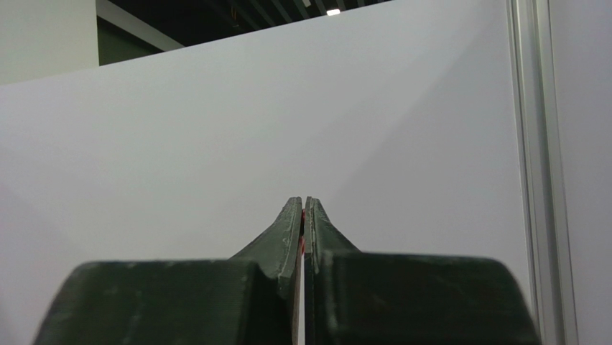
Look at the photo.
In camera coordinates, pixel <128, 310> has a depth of 3 centimetres.
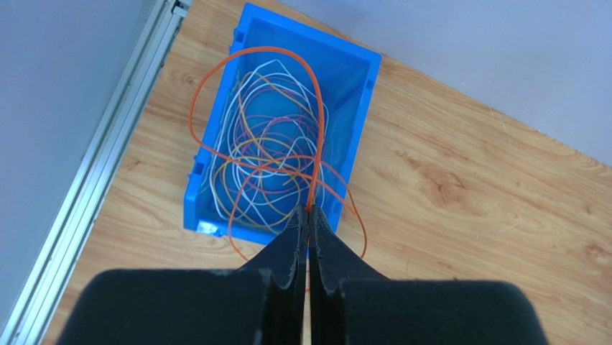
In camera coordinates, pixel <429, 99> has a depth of 47 centimetres.
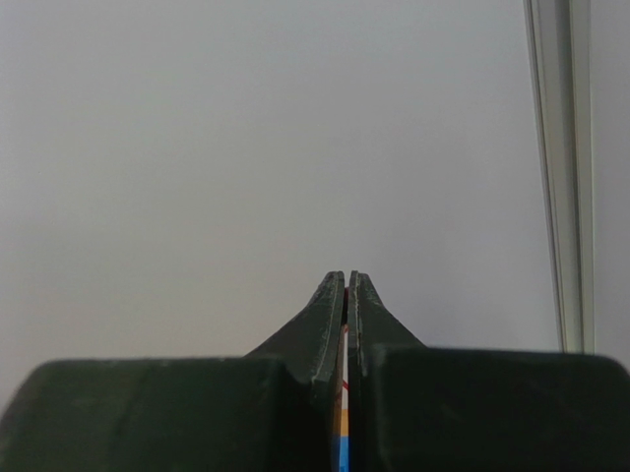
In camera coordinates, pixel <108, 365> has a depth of 4 centimetres.
